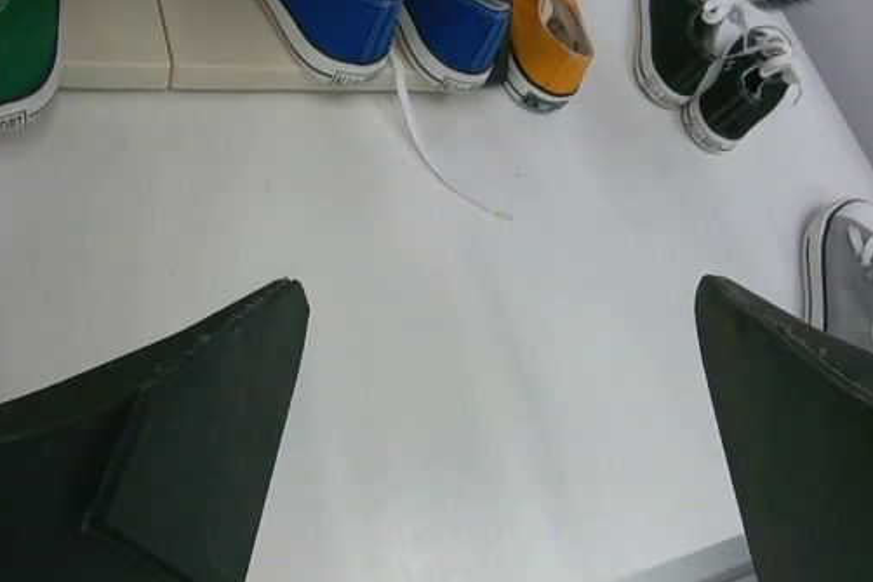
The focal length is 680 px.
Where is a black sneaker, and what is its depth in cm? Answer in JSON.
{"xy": [757, 75], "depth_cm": 68.7}
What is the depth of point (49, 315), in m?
0.34
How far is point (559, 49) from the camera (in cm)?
54.5
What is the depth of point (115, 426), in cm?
7.8
